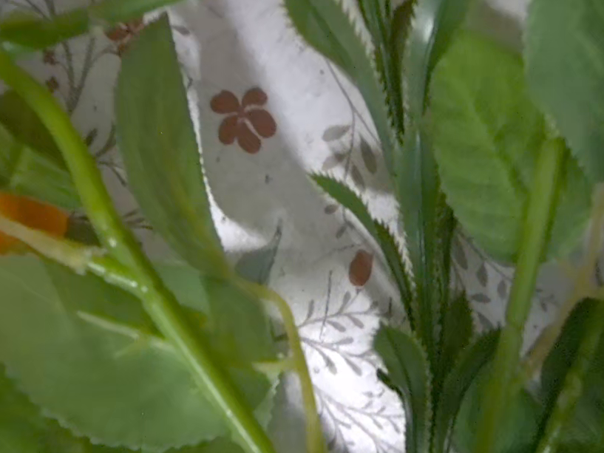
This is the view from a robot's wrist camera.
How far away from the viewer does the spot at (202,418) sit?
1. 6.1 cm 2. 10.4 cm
2.

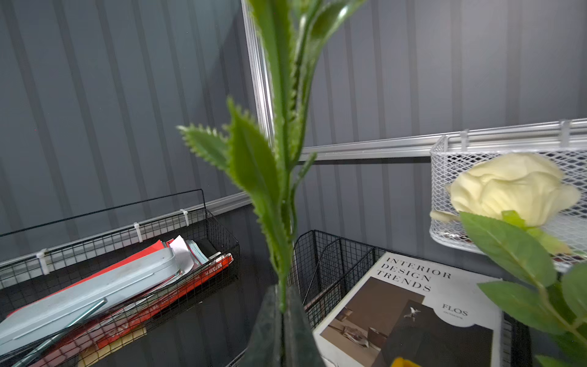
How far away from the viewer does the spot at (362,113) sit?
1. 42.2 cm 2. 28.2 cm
1.

